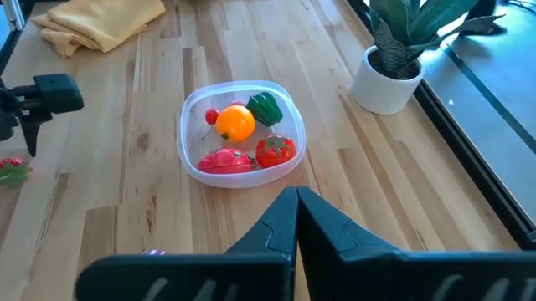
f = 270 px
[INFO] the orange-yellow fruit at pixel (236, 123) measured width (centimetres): 5.6
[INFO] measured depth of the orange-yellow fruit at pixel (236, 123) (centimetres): 39.7
